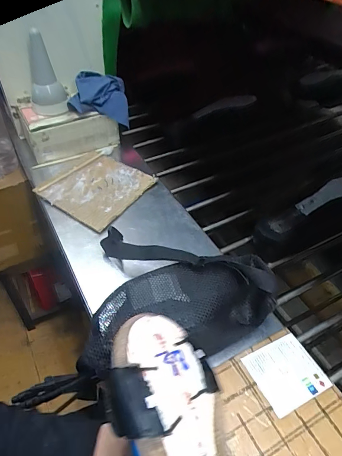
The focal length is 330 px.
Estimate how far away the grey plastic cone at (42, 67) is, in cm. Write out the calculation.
Edge pixels: (37, 28), (42, 115)
True size ≈ 16.8 cm
Apparent size = √((42 − 37)² + (115 − 28)²) = 87 px
Depth = focal length × true size ÷ apparent size = 330 × 16.8 ÷ 87 = 63.7 cm
